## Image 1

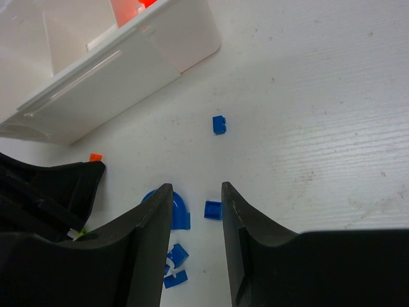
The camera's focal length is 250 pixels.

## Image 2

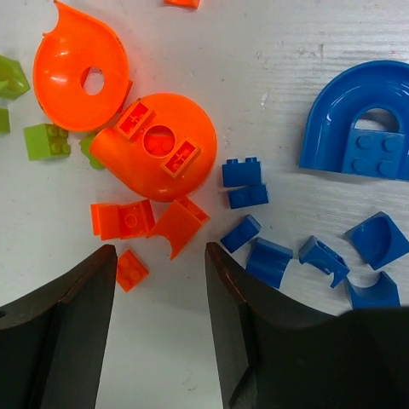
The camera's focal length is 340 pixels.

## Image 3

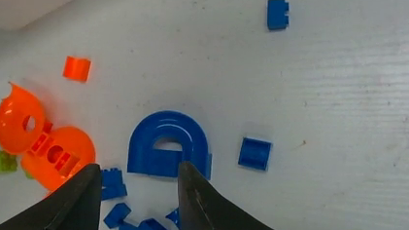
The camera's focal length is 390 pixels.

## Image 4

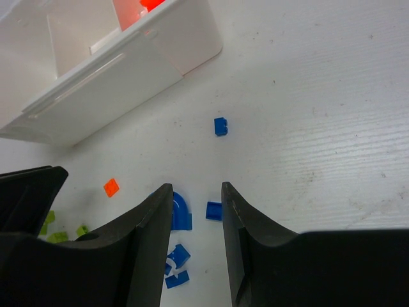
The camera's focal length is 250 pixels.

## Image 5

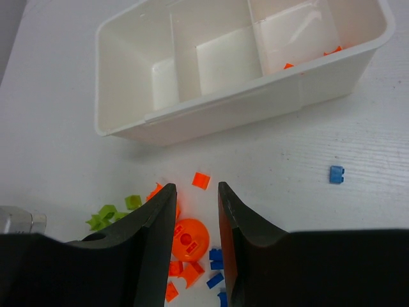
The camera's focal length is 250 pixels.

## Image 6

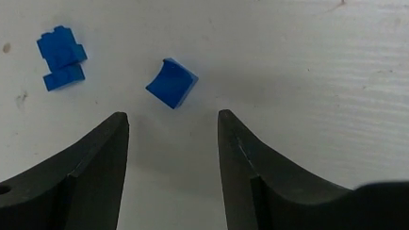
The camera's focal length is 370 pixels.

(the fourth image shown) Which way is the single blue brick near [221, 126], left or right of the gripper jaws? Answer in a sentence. For the single blue brick near [221, 126], it's right.
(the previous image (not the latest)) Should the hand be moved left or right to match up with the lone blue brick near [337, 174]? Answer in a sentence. I'd say right.
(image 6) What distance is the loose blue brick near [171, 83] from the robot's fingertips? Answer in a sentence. Distance is 2.0 cm.
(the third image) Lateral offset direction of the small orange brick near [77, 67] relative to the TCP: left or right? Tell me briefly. Left, no doubt.
